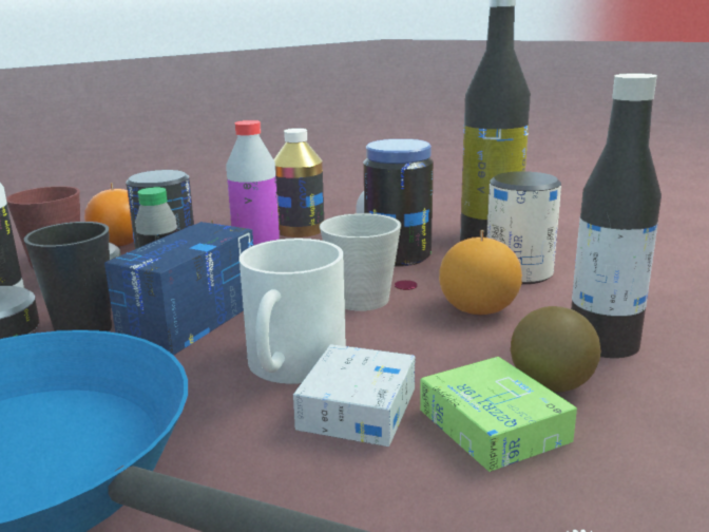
Input: I'd like to know which is nearer the camera: the mug at [292, 304] or the jar at [402, 193]. Reply in plain English.
Output: The mug is nearer the lens.
Input: Depth estimate for the box at [178, 285], please. Measure in m. Reply in plain English.
Output: 0.604m or so.
Input: The point at [519, 75] and the point at [6, 439]: which of them is farther from the lens? Reply in plain English.
Output: The point at [519, 75] is deeper.
Input: Estimate the distance that separates the bottle at [493, 119] and the mug at [292, 304]. Measure in m. Reply in plain English.
Output: 0.393m
Input: The box at [178, 285] and the point at [519, 75]: distance? Measure in m. Reply in plain English.
Output: approx 0.466m
Input: Which is the more faraway one, the point at [528, 525] or the bottle at [493, 119]? Reply in plain English.
Output: The bottle at [493, 119] is farther.
Input: The point at [524, 217] — depth? Measure in m. Reply in plain English.
Output: Around 0.726m.
Input: distance from camera to the point at [283, 348]? Measure in m. Reply in plain English.
Output: Somewhere near 0.553m.
